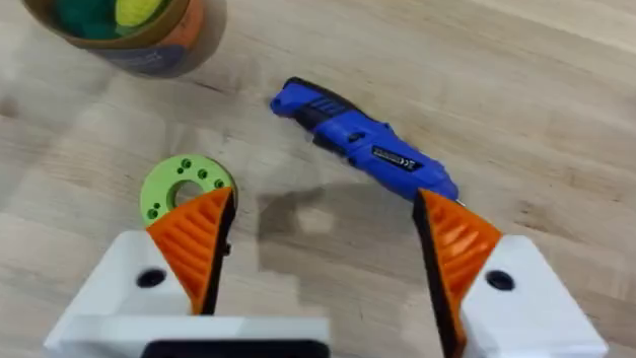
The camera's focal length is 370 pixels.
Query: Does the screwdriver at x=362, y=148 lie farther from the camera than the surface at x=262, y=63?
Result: no
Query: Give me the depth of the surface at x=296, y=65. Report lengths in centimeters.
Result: I'd say 39.6 centimeters.
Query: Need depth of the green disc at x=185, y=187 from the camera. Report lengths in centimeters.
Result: It's about 37.4 centimeters away.
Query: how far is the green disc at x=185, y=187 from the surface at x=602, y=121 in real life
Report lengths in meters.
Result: 0.461 meters
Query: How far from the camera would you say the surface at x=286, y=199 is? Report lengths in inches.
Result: I'd say 15.3 inches.
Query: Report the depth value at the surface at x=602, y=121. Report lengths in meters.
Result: The depth is 0.413 meters.
